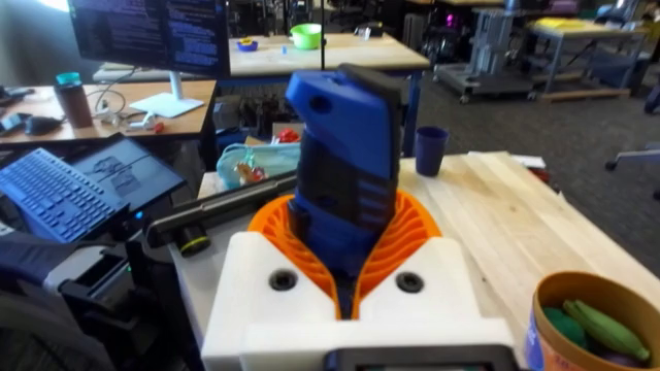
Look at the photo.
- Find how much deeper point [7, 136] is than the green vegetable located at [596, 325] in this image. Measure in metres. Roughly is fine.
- 0.8 metres.
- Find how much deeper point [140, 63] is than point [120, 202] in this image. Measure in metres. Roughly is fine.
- 0.7 metres.
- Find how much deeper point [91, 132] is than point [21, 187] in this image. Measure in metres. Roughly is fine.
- 0.5 metres.
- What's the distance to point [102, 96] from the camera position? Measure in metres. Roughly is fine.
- 1.6 metres.
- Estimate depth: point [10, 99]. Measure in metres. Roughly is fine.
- 1.5 metres.
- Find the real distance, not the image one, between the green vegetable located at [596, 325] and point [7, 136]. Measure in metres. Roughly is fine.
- 1.7 metres.
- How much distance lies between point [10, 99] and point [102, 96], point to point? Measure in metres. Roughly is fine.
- 0.4 metres.
